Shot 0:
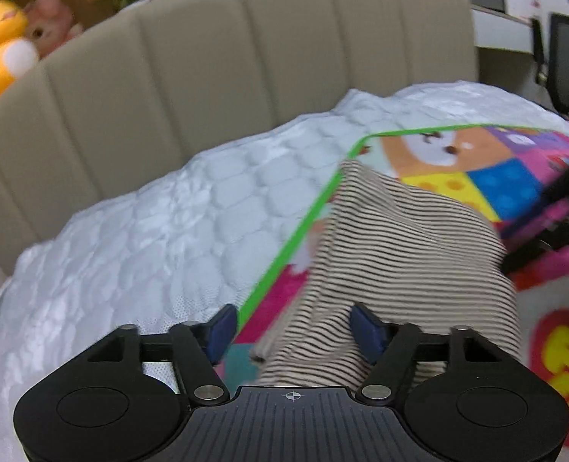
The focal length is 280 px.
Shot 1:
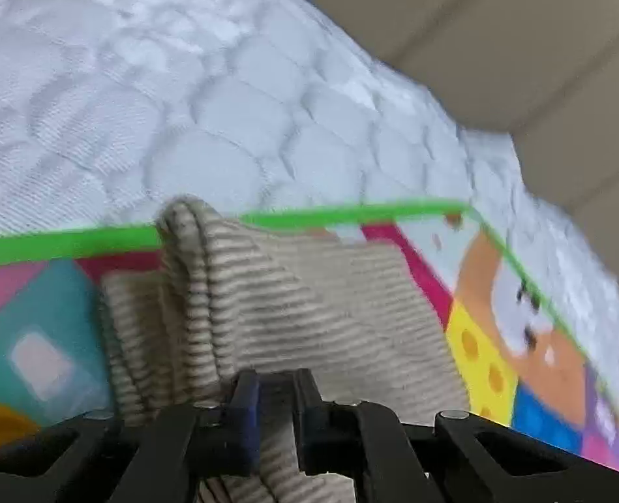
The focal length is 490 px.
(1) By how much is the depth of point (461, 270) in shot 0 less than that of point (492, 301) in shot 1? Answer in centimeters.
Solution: 23.4 cm
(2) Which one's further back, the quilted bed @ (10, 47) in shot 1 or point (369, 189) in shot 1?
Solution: point (369, 189) in shot 1
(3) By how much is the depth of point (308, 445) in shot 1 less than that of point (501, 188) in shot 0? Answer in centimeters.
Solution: 17.7 cm
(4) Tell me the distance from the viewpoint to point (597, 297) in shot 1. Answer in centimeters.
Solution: 62.4 cm
